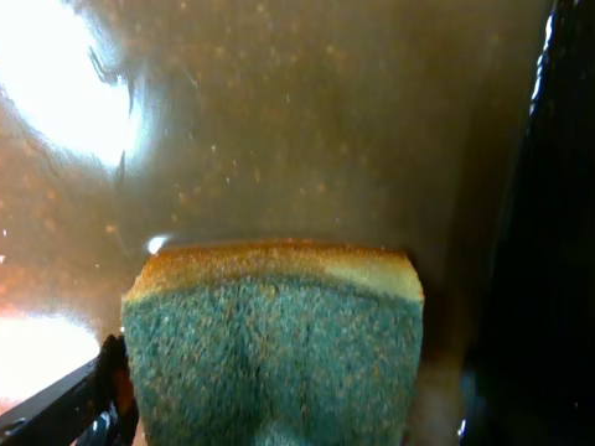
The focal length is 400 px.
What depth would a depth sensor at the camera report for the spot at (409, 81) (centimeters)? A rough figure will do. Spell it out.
Nine centimetres
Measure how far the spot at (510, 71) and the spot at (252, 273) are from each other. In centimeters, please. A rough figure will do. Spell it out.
Seven centimetres
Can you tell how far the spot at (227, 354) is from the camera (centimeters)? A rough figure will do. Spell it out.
Eight centimetres
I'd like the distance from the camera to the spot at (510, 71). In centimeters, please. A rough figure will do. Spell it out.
Nine centimetres
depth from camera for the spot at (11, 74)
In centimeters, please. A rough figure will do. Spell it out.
Eight centimetres
